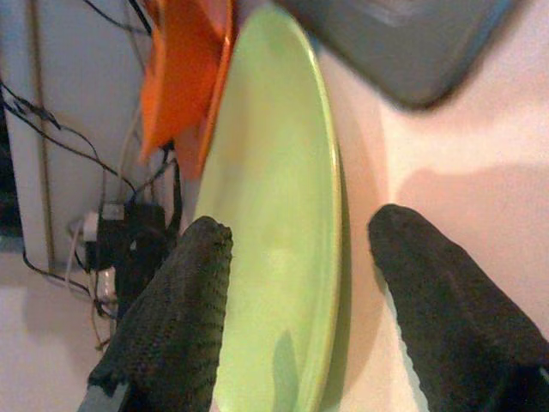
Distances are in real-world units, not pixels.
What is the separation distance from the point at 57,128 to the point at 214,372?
0.515 m

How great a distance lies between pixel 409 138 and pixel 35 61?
0.535 metres

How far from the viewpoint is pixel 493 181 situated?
0.087m

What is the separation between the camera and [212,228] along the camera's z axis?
9.2 cm

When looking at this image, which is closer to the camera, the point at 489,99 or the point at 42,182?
the point at 489,99

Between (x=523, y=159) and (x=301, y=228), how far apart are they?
0.098m

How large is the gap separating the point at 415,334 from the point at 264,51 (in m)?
0.176

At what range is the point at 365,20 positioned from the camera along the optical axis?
13.0 centimetres

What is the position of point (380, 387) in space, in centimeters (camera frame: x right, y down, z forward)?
(3.5, 6.0, 11.7)

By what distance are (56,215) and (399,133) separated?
69.6cm

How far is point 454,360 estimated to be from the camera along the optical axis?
6.4cm

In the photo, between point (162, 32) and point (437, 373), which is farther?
point (162, 32)

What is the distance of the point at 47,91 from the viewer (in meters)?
0.488

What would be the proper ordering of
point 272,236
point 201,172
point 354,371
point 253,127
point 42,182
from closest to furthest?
1. point 354,371
2. point 272,236
3. point 253,127
4. point 201,172
5. point 42,182

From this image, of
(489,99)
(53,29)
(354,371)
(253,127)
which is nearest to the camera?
(489,99)

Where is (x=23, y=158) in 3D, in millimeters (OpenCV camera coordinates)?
(-398, -81, 543)

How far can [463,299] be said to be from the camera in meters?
0.063

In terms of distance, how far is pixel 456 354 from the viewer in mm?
63

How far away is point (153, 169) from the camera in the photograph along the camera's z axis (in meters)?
0.604

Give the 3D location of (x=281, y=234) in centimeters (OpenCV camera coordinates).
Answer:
(0.3, 1.4, 18.7)

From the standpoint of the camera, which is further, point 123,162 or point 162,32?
point 123,162

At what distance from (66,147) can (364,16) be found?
55.5cm

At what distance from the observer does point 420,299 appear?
0.244 feet
